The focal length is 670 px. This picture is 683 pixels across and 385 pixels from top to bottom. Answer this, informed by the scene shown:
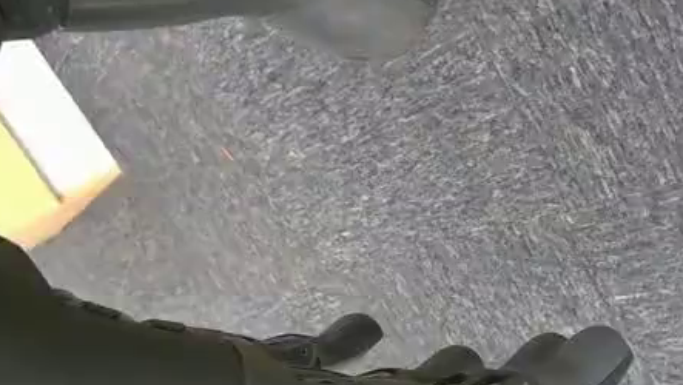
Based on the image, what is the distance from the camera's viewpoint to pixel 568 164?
2.347 ft

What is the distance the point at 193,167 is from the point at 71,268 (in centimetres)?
72.0

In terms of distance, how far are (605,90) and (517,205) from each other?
0.625ft

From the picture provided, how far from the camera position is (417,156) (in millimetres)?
847

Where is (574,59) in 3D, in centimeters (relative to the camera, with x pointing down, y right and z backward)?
(-13.4, 23.3, -65.3)

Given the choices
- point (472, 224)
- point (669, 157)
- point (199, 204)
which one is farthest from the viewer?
point (199, 204)

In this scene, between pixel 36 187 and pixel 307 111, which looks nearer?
pixel 307 111

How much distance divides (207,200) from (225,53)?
0.312 metres

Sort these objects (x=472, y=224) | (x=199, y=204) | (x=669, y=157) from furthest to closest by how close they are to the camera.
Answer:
1. (x=199, y=204)
2. (x=472, y=224)
3. (x=669, y=157)

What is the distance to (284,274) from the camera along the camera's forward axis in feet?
3.833

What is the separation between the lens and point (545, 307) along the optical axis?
2.766 ft

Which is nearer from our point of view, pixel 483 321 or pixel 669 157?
pixel 669 157

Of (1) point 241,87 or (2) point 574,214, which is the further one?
(1) point 241,87

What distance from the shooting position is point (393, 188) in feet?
2.960

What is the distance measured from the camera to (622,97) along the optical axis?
0.640m

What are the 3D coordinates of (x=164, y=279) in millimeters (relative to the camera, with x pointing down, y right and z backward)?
(185, -363, -1453)

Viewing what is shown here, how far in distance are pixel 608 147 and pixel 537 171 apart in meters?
0.094

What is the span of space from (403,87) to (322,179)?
227 millimetres

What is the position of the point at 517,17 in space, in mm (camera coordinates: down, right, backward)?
(-176, 178, -670)

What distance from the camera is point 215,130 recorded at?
1082 mm

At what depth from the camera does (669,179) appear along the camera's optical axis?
64.8cm

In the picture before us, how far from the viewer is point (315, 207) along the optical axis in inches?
40.27

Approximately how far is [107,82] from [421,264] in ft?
2.052
